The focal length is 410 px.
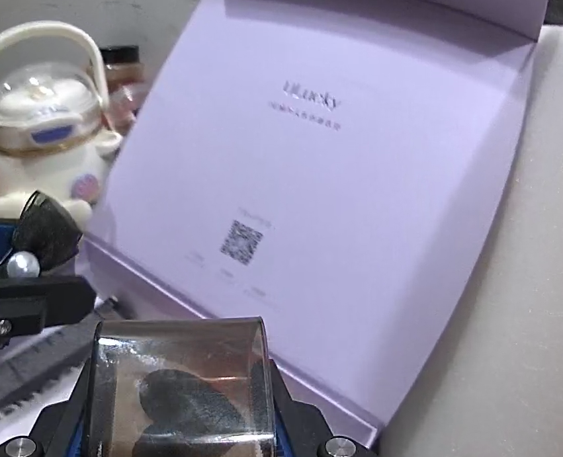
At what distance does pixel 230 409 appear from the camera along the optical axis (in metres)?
0.084

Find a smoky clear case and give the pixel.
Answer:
(180,406)

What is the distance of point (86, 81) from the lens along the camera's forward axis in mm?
239

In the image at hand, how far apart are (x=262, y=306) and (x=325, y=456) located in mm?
132

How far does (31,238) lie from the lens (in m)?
0.125

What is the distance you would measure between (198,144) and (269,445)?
0.189m

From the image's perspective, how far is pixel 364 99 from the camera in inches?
8.21

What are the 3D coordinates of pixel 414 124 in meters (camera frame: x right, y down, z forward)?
(0.070, -0.053, 0.198)

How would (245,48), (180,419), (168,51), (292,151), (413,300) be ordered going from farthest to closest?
(168,51)
(245,48)
(292,151)
(413,300)
(180,419)

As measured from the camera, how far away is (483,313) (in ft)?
0.558

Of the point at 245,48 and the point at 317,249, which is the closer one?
the point at 317,249

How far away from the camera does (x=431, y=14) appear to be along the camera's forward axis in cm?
20.5

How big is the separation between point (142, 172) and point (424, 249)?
0.172m

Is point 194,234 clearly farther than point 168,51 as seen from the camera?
No

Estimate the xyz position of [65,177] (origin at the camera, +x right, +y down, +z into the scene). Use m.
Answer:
(-0.136, -0.035, 0.234)

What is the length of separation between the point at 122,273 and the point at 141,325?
158mm

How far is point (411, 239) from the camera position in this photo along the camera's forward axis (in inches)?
7.41

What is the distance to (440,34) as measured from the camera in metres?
0.202
